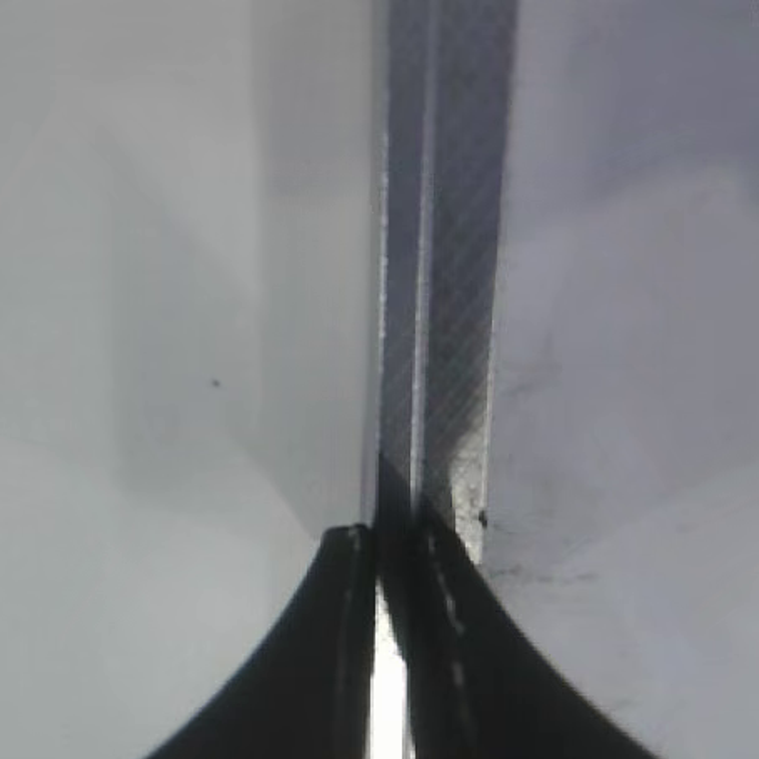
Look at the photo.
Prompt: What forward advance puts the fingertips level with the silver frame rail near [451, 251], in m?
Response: Still 0.009 meters.

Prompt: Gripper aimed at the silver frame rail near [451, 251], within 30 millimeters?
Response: No

